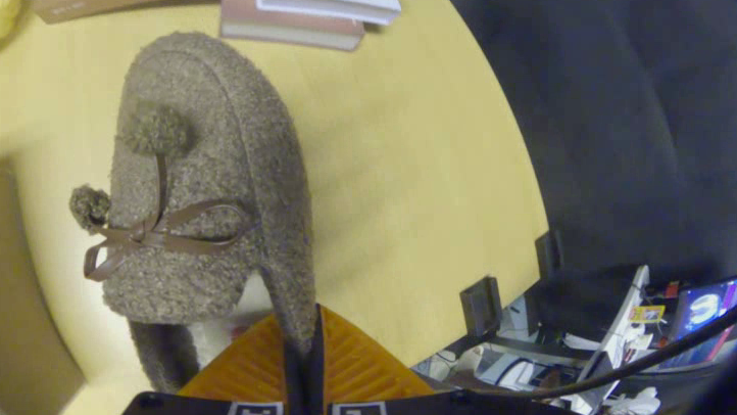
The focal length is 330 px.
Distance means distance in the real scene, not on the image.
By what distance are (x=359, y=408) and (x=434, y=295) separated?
0.330 meters

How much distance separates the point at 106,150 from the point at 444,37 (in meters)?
0.497

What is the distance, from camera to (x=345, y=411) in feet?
0.217

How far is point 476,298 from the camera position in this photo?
396 mm

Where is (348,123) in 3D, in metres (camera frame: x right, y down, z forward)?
(-0.020, -0.105, 0.353)

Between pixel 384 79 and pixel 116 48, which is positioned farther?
pixel 384 79

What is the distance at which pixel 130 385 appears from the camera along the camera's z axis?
0.216 meters

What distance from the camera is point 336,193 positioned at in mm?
336

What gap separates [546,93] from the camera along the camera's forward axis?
2.690 ft

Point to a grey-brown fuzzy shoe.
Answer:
[206, 173]

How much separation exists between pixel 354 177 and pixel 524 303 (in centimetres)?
172.4

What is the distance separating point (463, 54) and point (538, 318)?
65.14 inches

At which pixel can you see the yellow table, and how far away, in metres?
[426, 152], 0.399 metres

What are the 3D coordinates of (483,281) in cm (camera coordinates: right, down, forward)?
(15.3, 11.1, 41.3)

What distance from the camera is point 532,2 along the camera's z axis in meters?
0.670

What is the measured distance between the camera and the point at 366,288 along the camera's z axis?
0.340 m

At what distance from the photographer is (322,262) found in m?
0.321

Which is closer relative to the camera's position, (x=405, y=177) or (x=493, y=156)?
(x=405, y=177)

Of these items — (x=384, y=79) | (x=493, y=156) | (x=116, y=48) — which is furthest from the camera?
(x=493, y=156)
